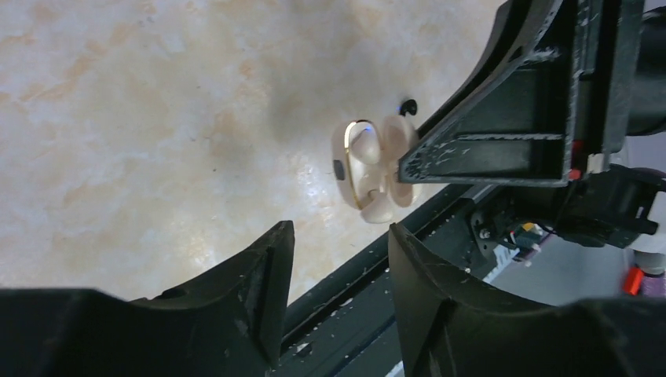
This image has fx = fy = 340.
whats the distance to the small cream rounded charging case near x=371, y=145 from the gripper fingers
Answer in millimeters. Leave out the unit.
59

